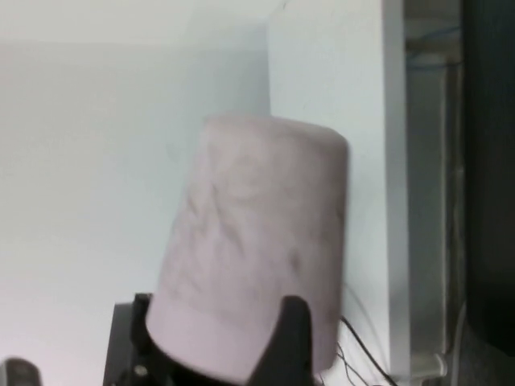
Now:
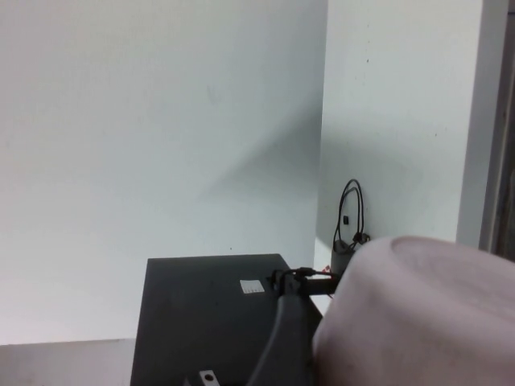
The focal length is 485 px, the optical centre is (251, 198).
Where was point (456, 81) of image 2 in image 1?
[372, 114]
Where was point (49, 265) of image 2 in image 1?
[14, 325]
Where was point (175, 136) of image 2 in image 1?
[137, 190]
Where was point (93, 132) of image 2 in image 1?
[58, 191]
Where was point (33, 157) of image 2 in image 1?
out of view
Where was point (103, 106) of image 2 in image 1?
[67, 166]
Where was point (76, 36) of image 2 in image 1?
[40, 104]
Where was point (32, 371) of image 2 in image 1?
out of view
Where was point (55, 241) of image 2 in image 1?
[21, 300]
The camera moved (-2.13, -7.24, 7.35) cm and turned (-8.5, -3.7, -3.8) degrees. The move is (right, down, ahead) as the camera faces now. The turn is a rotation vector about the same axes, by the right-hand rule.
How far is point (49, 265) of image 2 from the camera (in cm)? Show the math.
Same point in image 1: (14, 325)
Lens distortion: small
Corrected for the turn = (14, 325) rotated by (8.5, 3.7, 3.8) degrees = (52, 234)
Parallax in y = 234 − 265 = -31 px
Pixels from centre = 234 − 198 = 36 px
Depth = (focal length × move down − pixels from centre × move ahead) / parallax = (485 × (-7.24) − 36 × 7.35) / (-31) = (-3511.4 − 264.6) / (-31) = -3776 / (-31) = 121.8 cm
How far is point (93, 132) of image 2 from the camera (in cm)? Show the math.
Same point in image 1: (58, 191)
Lens distortion: small
Corrected for the turn = (58, 191) rotated by (8.5, 3.7, 3.8) degrees = (94, 108)
Parallax in y = 108 − 132 = -24 px
Pixels from centre = 108 − 198 = -90 px
Depth = (focal length × move down − pixels from centre × move ahead) / parallax = (485 × (-7.24) − (-90) × 7.35) / (-24) = (-3511.4 − (-661.5)) / (-24) = -2849.9 / (-24) = 118.7 cm
